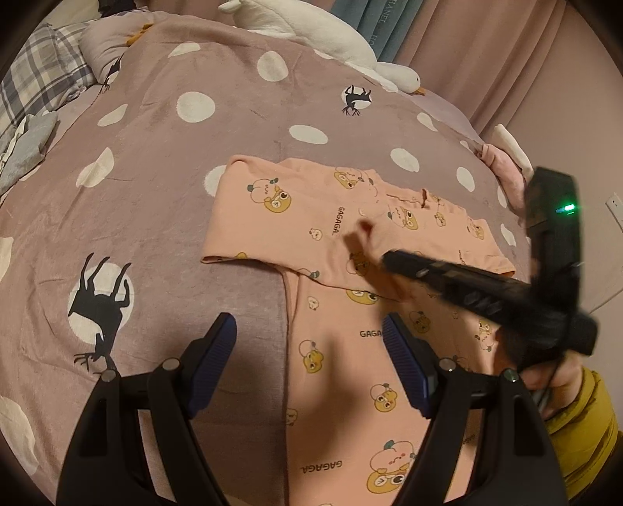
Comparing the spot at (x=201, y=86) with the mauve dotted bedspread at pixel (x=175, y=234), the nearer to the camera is the mauve dotted bedspread at pixel (x=175, y=234).
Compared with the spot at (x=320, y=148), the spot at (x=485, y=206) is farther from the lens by 4 inches.
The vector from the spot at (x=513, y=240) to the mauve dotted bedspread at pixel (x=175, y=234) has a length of 25 inches.
